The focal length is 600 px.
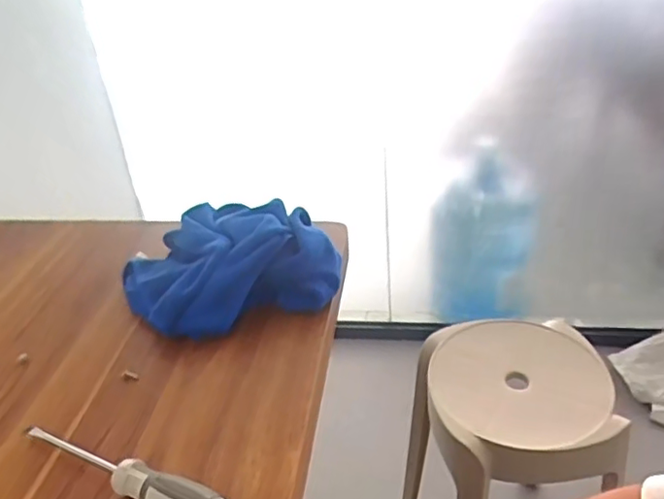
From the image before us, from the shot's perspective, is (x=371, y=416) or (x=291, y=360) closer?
(x=291, y=360)

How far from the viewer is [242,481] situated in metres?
0.408

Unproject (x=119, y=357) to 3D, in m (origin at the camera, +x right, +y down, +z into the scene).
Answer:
(-0.185, 0.094, 0.527)

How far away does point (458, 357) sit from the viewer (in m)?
0.878

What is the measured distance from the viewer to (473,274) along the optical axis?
1.438m

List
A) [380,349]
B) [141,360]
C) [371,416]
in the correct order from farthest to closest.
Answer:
[380,349] → [371,416] → [141,360]

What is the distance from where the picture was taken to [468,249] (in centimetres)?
140.8

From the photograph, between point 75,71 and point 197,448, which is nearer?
point 197,448

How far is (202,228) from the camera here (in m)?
0.605

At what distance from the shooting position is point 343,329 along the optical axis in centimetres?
157.3

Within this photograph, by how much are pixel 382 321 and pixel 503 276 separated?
0.349m

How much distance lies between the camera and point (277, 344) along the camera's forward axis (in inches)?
20.68

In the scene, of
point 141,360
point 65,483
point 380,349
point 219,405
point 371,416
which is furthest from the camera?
point 380,349

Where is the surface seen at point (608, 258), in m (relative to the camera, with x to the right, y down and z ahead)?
(0.656, 0.022, 1.416)

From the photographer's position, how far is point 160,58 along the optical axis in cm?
132.9

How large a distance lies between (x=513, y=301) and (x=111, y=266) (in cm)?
109.3

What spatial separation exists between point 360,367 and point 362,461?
0.270 meters

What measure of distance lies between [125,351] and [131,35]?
99.7 centimetres

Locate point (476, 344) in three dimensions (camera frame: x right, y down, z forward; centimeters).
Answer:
(21.5, 14.1, 89.2)

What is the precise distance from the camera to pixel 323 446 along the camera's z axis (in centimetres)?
122.5

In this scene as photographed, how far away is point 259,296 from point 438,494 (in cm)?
79.3

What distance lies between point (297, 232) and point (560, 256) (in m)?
1.017

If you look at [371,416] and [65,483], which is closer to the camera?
[65,483]
